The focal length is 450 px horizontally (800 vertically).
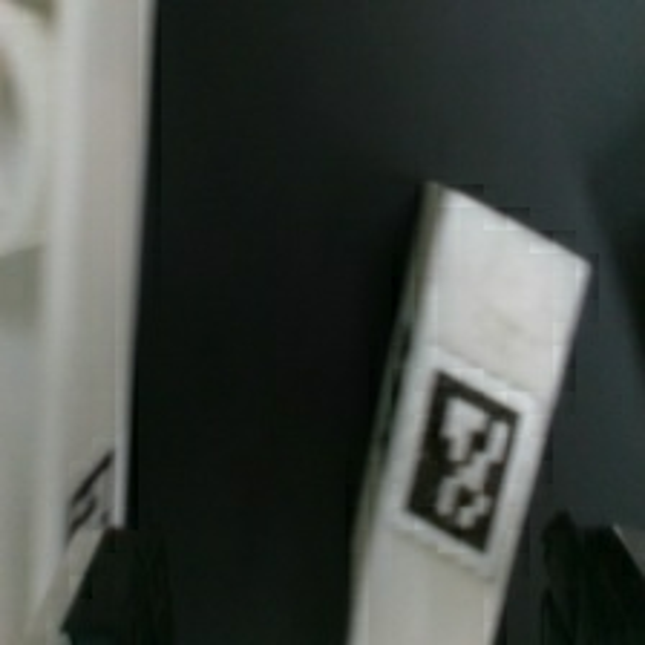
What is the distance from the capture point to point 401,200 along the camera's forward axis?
145 millimetres

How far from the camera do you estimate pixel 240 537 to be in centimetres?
16.0

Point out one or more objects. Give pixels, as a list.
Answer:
- leg [479, 390]
- panel [53, 260]

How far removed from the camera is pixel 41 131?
13.9 centimetres

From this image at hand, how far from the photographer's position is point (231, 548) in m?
0.160

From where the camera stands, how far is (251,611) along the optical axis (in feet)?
0.532
